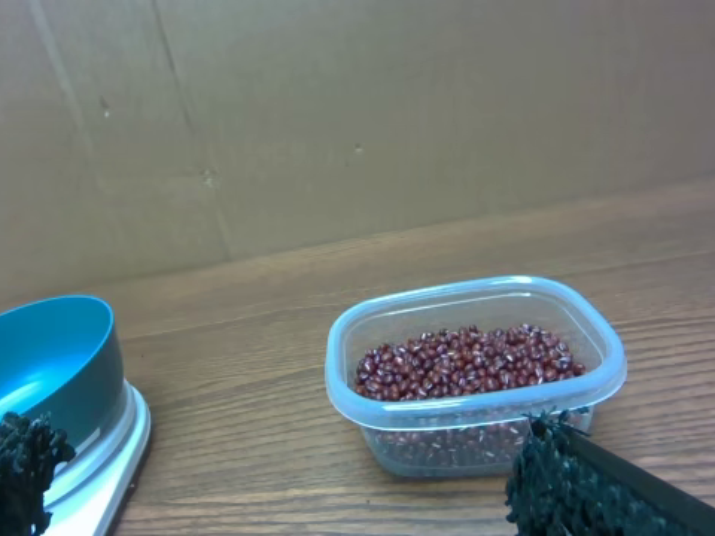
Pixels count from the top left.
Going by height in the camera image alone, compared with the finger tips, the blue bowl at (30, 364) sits higher.
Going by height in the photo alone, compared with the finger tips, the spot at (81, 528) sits lower.
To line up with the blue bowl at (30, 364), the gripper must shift left.
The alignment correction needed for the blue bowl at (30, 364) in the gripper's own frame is 0.218 metres to the left and 0.169 metres down.
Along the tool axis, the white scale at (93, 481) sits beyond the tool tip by 0.155 metres.
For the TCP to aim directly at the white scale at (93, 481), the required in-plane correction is 0.130 metres to the left and 0.188 metres down.
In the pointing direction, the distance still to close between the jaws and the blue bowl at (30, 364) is 0.257 metres.
